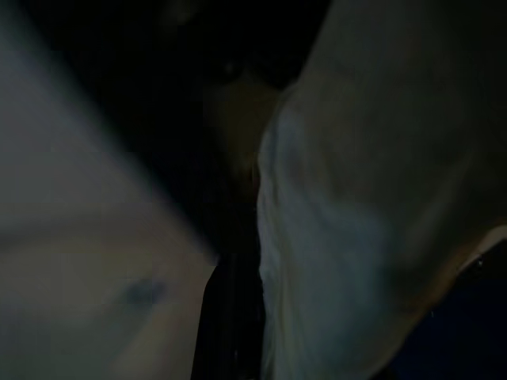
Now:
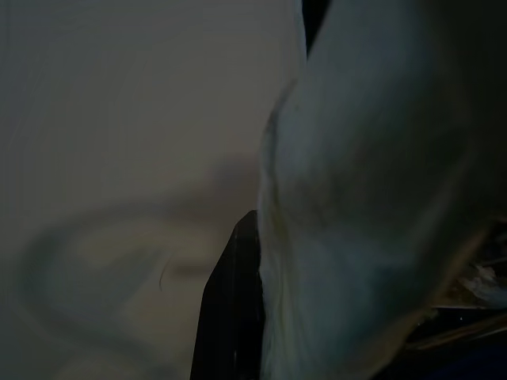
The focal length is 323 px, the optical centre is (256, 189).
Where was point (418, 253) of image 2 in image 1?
on the gripper
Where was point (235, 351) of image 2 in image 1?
on the gripper
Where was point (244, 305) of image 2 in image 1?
on the gripper
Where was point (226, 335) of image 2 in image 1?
on the gripper
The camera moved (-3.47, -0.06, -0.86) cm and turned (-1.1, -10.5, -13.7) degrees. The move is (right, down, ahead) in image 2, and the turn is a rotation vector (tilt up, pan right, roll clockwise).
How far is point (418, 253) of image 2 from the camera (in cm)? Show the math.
Match in image 1: it moves with the camera, so can't triangulate
Depth ≈ 8.2 cm
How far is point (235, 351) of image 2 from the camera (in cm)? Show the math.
Match in image 1: it moves with the camera, so can't triangulate
Depth ≈ 6.5 cm
